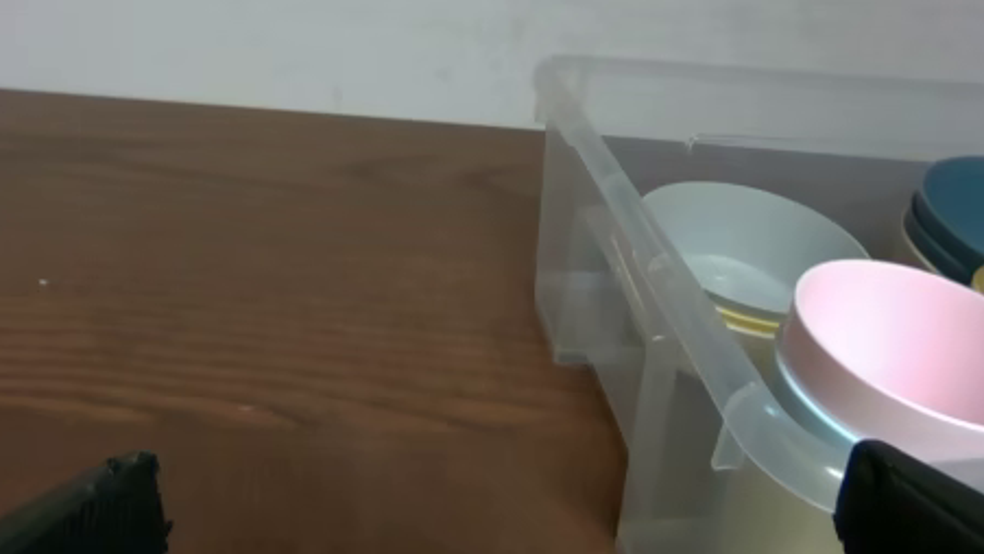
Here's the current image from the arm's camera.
Measured at the fingertips, my distance to the blue bowl at (978, 190) is 38.3cm.
Compared with the jaws, the container at (828, 140) is off to the right.
The distance between the lens and the container at (828, 140) is 40.7cm.
